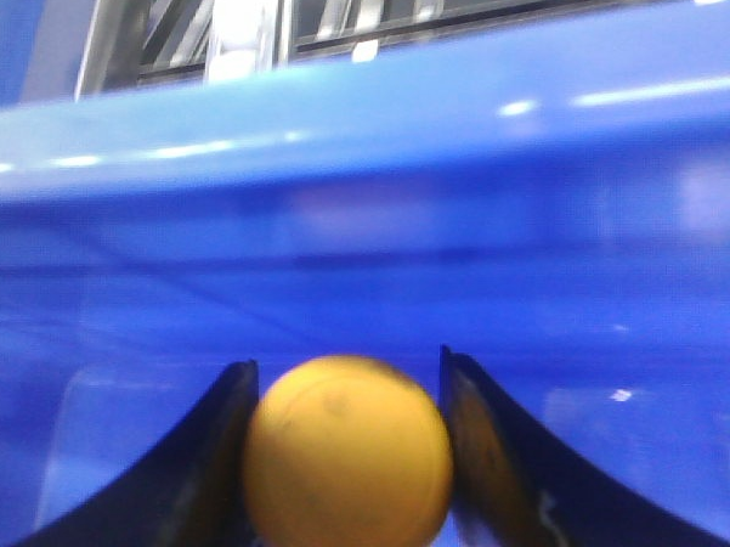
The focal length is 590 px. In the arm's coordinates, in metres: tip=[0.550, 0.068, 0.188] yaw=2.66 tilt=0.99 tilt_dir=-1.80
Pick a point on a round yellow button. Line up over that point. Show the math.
Round yellow button: at (350, 462)
Where the gripper would land: (349, 404)
Offset right in the image ~ 0.009 m
Offset up in the image ~ -0.017 m
Image right, in the arm's axes = (cos(yaw), sin(yaw)) = (cos(2.66), sin(2.66)) = (-0.886, 0.463)
Image up, in the arm's axes = (-sin(yaw), cos(yaw)) = (-0.463, -0.886)
Move = offset right * image right + offset up * image up = 0.009 * (-0.886, 0.463) + (-0.017) * (-0.463, -0.886) = (0.000, 0.019) m
Target = tip + move = (0.550, 0.068) + (0.000, 0.019) = (0.550, 0.087) m
Length of the move = sqrt(0.000**2 + 0.019**2) = 0.019 m
Already lined up (within 0.02 m)? 0.019 < 0.02, so yes
